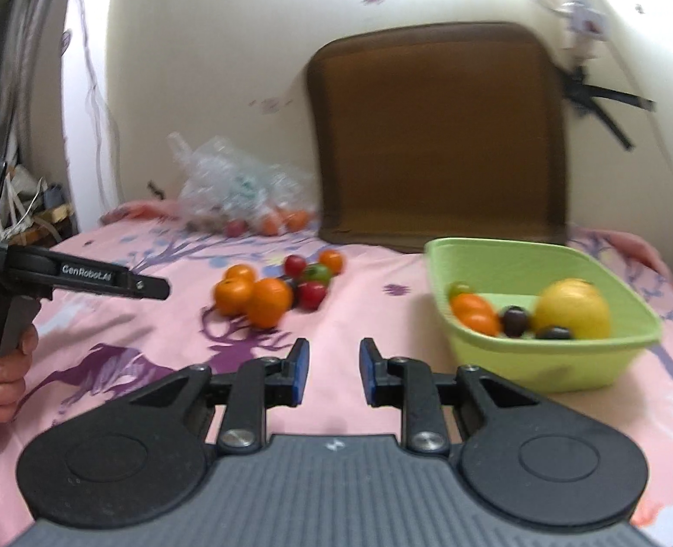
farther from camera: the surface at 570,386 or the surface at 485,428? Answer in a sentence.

In terms of distance to the camera, between the surface at 570,386 and the surface at 485,428 the larger belongs to the surface at 570,386.

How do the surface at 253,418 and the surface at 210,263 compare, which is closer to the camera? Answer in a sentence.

In the depth comparison of the surface at 253,418 and the surface at 210,263, the closer one is the surface at 253,418.

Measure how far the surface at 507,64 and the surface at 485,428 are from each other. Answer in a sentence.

The segment joining the surface at 507,64 and the surface at 485,428 has a length of 46.0 centimetres.

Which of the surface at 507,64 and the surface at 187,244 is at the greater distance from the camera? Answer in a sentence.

Depth comparison of the surface at 507,64 and the surface at 187,244: the farther is the surface at 187,244.

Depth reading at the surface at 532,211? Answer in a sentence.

From the lens, the surface at 532,211 is about 39.0 centimetres away.

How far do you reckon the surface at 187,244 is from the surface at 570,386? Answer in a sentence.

In the real scene, the surface at 187,244 and the surface at 570,386 are separated by 50.4 centimetres, point to point.

